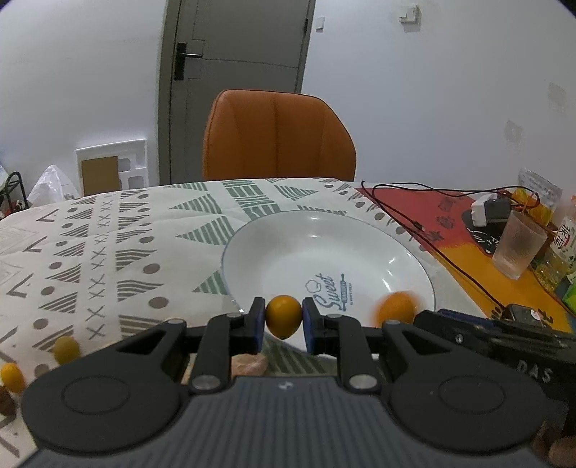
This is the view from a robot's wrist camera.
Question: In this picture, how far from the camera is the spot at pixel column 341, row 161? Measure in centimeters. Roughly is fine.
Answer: 78cm.

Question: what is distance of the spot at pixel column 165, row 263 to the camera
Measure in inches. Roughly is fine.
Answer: 10in.

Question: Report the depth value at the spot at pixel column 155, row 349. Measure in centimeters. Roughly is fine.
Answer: 7cm.

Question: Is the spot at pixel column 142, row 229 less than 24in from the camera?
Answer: Yep.

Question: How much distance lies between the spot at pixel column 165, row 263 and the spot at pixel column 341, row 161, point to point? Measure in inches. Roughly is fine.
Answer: 26in.

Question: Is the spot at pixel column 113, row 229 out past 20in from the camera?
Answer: Nope.

